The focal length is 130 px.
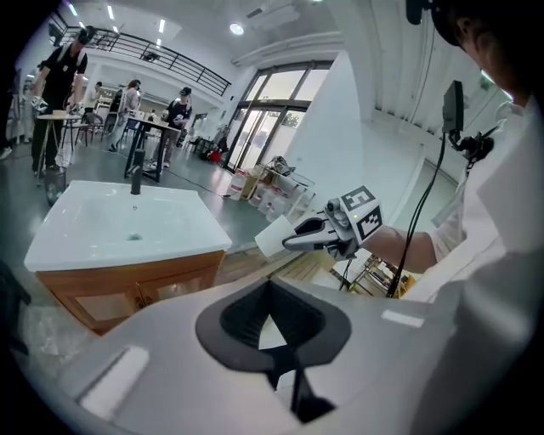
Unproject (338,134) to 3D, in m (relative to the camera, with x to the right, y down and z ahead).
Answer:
(1.282, -1.526, 2.017)

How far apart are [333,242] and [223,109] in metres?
6.167

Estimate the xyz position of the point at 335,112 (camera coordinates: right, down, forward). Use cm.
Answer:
(129.7, -206.9, 200.2)

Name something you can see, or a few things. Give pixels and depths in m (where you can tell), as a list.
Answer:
- sink counter (93, 225)
- cup (272, 236): 0.256 m

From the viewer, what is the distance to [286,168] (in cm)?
200.0

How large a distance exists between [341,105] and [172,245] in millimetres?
3285

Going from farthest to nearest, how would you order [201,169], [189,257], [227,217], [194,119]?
[194,119], [201,169], [227,217], [189,257]

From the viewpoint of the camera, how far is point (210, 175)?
2826mm

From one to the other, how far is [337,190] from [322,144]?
95.5 cm

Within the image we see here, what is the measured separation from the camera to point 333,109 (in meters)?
2.014

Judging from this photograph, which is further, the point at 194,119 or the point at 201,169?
the point at 194,119

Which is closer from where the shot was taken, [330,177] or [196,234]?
[196,234]

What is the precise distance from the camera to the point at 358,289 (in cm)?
189.8

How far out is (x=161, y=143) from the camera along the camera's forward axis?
1.252 meters

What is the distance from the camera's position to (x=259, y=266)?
1251mm

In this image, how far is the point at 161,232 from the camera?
0.326 m

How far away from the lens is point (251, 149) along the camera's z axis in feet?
12.570

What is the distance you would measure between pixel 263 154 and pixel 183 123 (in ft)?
7.559
